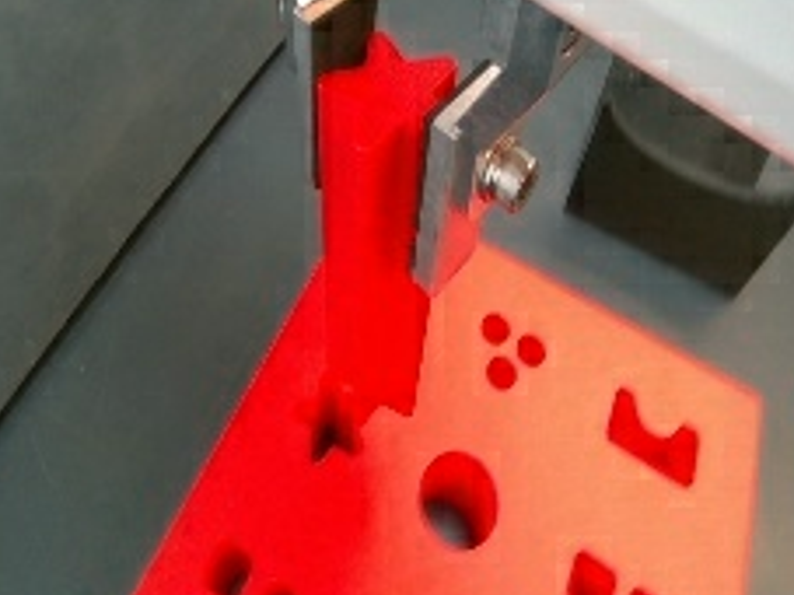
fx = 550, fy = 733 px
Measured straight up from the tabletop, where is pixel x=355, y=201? About 0.186 meters
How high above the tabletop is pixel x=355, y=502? About 0.048 meters
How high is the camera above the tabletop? About 0.285 meters
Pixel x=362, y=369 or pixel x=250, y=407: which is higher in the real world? Pixel x=362, y=369
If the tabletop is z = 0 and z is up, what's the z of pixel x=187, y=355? About 0.000 meters
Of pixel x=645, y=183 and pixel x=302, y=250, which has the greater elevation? Pixel x=645, y=183
